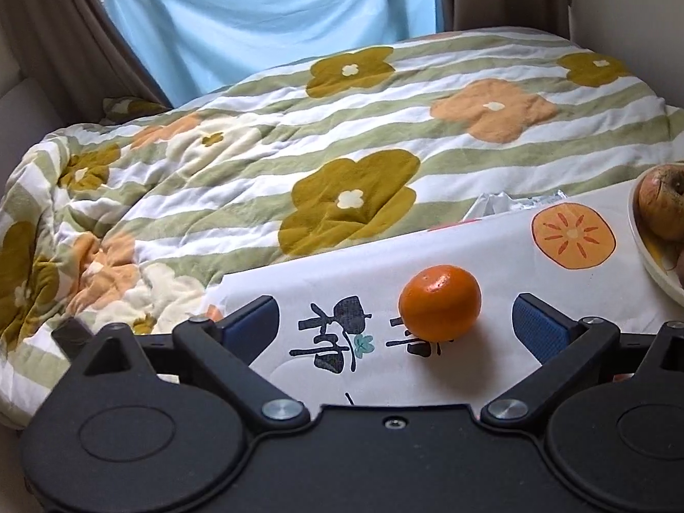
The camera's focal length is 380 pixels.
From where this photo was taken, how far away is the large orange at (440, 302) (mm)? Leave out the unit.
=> 266
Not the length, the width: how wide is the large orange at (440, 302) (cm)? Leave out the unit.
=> 6
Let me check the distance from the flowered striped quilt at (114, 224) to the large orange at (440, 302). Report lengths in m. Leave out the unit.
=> 0.89
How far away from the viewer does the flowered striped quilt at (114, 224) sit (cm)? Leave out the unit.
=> 77
